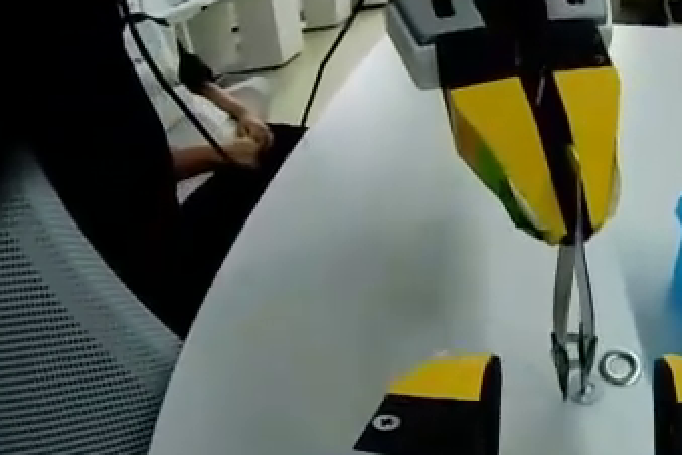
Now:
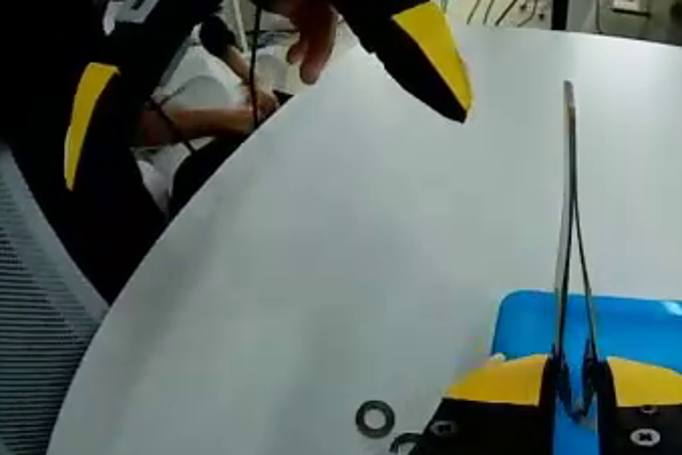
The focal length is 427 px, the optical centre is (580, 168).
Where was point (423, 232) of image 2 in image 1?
hidden
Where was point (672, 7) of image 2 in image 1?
[621, 0]
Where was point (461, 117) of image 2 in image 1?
moved
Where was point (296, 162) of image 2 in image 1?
[364, 157]
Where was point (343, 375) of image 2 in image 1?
[516, 323]
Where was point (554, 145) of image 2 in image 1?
hidden
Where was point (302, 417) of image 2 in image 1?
hidden
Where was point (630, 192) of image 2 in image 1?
out of view
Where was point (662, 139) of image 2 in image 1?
out of view
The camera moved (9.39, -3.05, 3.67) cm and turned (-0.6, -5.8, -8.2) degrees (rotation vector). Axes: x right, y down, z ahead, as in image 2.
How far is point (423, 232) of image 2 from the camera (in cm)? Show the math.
In image 1: hidden, so can't triangulate
Estimated depth ≈ 25.6 cm
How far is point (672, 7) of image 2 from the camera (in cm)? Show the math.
In image 1: (621, 0)
Lens distortion: too large to triangulate
Estimated depth ≈ 259.9 cm
